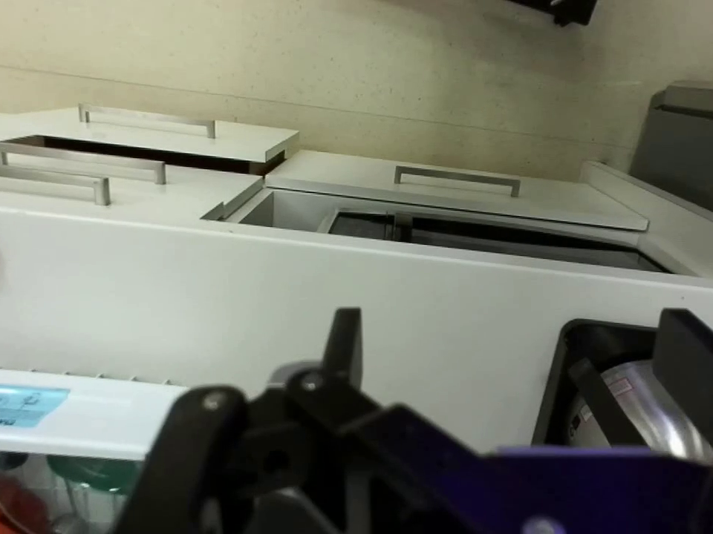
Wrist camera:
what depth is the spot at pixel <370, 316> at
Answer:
1.9 ft
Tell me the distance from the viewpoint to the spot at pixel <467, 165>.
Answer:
4.6 ft
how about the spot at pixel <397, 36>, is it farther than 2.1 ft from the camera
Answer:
yes
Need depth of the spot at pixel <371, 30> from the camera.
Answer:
4.3 ft
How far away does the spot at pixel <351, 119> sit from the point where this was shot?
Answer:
4.6 ft
